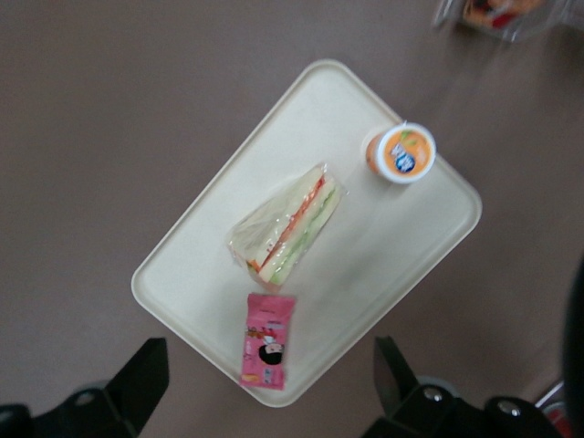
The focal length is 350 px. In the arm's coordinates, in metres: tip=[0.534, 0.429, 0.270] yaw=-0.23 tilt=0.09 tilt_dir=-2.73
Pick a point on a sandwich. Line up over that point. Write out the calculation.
Sandwich: pixel (286, 226)
Going straight down, the gripper lands at: (303, 227)
Offset right in the picture ≈ -0.019 m
Offset up in the picture ≈ 0.001 m
Picture right, in the arm's axes = (cos(yaw), sin(yaw)) = (cos(-0.23), sin(-0.23)) = (0.974, -0.228)
Picture up, in the arm's axes = (-sin(yaw), cos(yaw)) = (0.228, 0.974)
Move = offset right × picture right + offset up × picture up = -0.019 × (0.974, -0.228) + 0.001 × (0.228, 0.974) = (-0.018, 0.005) m
Goal = tip + move = (0.534, 0.429) + (-0.018, 0.005) = (0.516, 0.434) m
Distance to move = √((-0.018)² + 0.005²) = 0.019 m
Lined up already (within 0.02 m)? 0.019 < 0.02, so yes
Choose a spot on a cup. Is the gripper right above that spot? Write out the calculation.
Cup: pixel (401, 153)
Going straight down, the gripper lands at: (303, 227)
Offset right in the picture ≈ 0.094 m
Offset up in the picture ≈ 0.080 m
Picture right, in the arm's axes = (cos(yaw), sin(yaw)) = (cos(-0.23), sin(-0.23)) = (0.974, -0.228)
Picture up, in the arm's axes = (-sin(yaw), cos(yaw)) = (0.228, 0.974)
Move = offset right × picture right + offset up × picture up = 0.094 × (0.974, -0.228) + 0.080 × (0.228, 0.974) = (0.110, 0.056) m
Goal = tip + move = (0.534, 0.429) + (0.110, 0.056) = (0.644, 0.485) m
Distance to move = √(0.110² + 0.056²) = 0.123 m
Lined up (within 0.02 m)? 0.123 ≥ 0.02, so no
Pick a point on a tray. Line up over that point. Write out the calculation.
Tray: pixel (182, 274)
Going straight down, the gripper lands at: (303, 227)
Offset right in the picture ≈ -0.156 m
Offset up in the picture ≈ -0.065 m
Picture right, in the arm's axes = (cos(yaw), sin(yaw)) = (cos(-0.23), sin(-0.23)) = (0.974, -0.228)
Picture up, in the arm's axes = (-sin(yaw), cos(yaw)) = (0.228, 0.974)
Move = offset right × picture right + offset up × picture up = -0.156 × (0.974, -0.228) + (-0.065) × (0.228, 0.974) = (-0.167, -0.028) m
Goal = tip + move = (0.534, 0.429) + (-0.167, -0.028) = (0.367, 0.401) m
Distance to move = √((-0.167)² + (-0.028)²) = 0.169 m
Lined up already (within 0.02 m)? 0.169 ≥ 0.02, so no
